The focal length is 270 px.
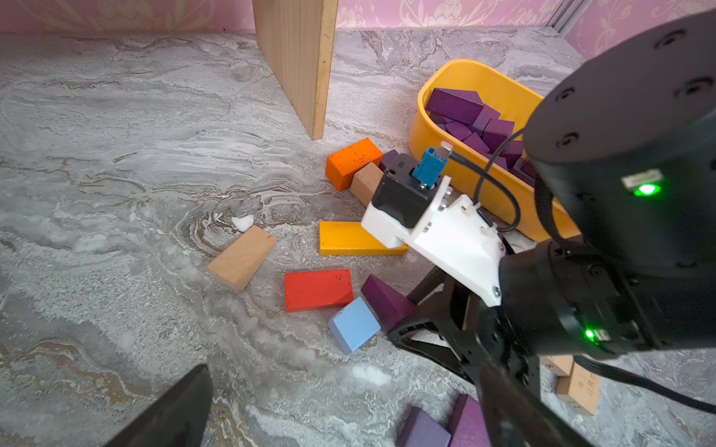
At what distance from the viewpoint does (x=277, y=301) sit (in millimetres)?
242

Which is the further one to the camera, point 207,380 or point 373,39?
point 373,39

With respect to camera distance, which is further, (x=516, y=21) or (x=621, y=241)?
(x=516, y=21)

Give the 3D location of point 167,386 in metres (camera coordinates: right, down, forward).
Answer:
(-0.143, 0.115, 0.197)

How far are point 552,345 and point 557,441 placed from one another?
102 millimetres

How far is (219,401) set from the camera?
20.1 centimetres

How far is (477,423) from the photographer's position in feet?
0.72

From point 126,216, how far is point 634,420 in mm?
503

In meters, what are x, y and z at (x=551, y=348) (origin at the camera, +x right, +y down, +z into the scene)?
(0.102, 0.061, 0.148)

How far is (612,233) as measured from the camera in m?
0.10

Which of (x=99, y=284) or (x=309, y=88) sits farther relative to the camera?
(x=309, y=88)

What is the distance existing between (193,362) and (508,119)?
456 mm

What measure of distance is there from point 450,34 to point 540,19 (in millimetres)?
299

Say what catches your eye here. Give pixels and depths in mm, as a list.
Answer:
- orange block (351, 161): 295 mm

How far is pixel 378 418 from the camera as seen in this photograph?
0.717 ft

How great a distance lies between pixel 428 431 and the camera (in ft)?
0.68

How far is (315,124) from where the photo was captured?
1.041ft

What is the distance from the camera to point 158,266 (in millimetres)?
234
